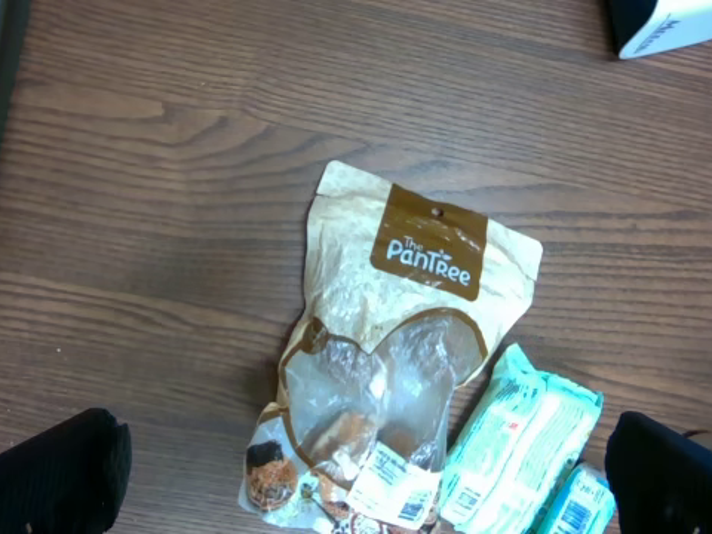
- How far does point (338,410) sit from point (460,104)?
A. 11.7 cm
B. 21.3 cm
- B. 21.3 cm
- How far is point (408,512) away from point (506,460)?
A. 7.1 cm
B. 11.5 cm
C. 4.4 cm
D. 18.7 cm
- A. 7.1 cm
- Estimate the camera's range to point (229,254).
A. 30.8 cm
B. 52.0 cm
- A. 30.8 cm
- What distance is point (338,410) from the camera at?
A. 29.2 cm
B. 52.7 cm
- A. 29.2 cm
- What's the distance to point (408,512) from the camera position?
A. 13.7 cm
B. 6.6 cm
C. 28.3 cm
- C. 28.3 cm
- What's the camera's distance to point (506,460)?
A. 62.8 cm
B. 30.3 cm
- B. 30.3 cm
